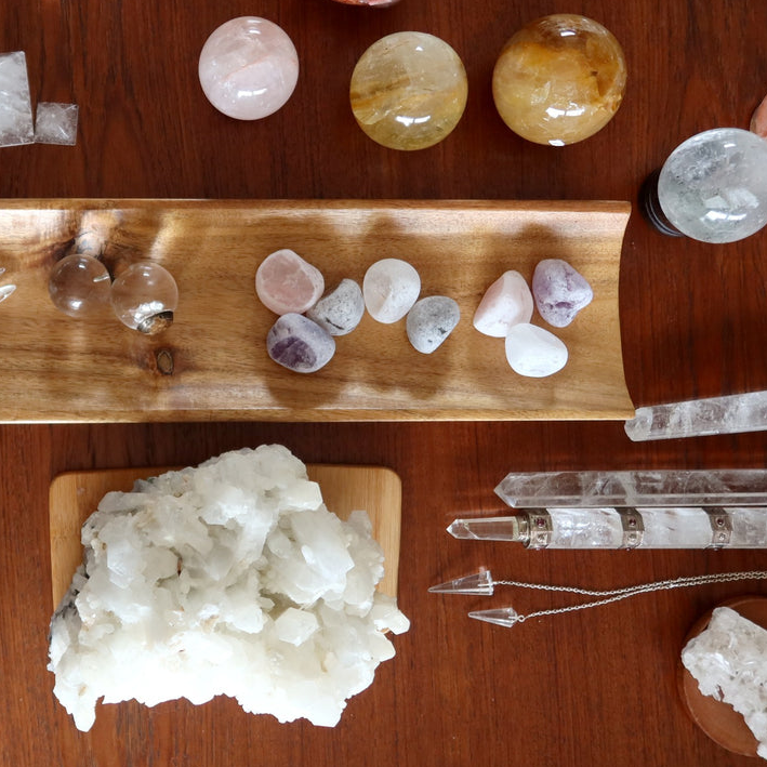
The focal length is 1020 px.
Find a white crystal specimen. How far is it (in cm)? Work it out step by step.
Position in the image: (225, 595)
Edge pixels: (55, 615), (378, 582)
Size in the image = √((378 − 55)² + (615 − 582)²) = 325 px
True size ≈ 14.2 cm
Distance = focal length × true size / size in the image = 1020 × 14.2 / 325 = 44.6 cm
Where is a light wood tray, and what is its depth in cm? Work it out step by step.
Position in the image: (328, 477)
Edge pixels: (49, 514), (398, 507)
Size in the image = √((398 − 49)² + (514 − 507)²) = 349 px
True size ≈ 17.1 cm
Distance = focal length × true size / size in the image = 1020 × 17.1 / 349 = 50.0 cm
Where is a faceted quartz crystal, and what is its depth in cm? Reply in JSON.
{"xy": [727, 415], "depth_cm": 51.8}
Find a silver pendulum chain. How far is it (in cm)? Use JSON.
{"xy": [648, 587], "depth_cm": 52.7}
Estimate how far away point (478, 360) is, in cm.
49.6
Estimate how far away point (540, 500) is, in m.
0.518
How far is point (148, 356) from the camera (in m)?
0.484
